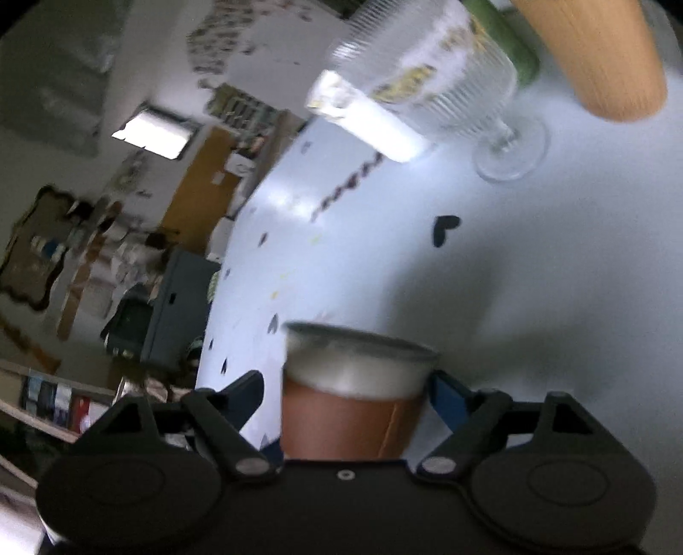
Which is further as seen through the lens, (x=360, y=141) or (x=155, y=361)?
(x=155, y=361)

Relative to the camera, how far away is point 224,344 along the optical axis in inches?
20.67

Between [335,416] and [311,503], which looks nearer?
[311,503]

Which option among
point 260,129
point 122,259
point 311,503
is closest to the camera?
point 311,503

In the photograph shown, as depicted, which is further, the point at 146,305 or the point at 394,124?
the point at 146,305

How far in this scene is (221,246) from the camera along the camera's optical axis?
1.89 meters

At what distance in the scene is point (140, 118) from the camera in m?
2.21

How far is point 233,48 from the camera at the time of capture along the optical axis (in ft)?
6.35

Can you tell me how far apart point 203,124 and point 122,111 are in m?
0.91

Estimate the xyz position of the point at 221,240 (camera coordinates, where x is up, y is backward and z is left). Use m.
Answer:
(0.360, -1.902, 0.814)

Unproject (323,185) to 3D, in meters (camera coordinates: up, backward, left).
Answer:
(0.144, -0.393, 0.033)

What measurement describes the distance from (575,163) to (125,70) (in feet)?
8.80

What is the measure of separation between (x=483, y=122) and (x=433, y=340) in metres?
0.12

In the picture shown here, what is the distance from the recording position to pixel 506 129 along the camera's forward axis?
0.15 meters

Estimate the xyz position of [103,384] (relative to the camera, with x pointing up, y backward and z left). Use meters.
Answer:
(-0.537, -1.475, 1.518)

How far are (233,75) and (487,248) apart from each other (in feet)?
9.83

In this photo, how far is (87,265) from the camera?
159.9 centimetres

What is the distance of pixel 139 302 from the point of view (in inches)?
60.30

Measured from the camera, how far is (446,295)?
0.584 feet

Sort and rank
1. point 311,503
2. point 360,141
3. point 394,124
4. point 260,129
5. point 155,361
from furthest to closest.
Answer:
point 260,129
point 155,361
point 360,141
point 394,124
point 311,503

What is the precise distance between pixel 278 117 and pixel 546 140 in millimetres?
2917

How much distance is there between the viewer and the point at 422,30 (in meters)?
0.09

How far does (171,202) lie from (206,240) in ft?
1.47
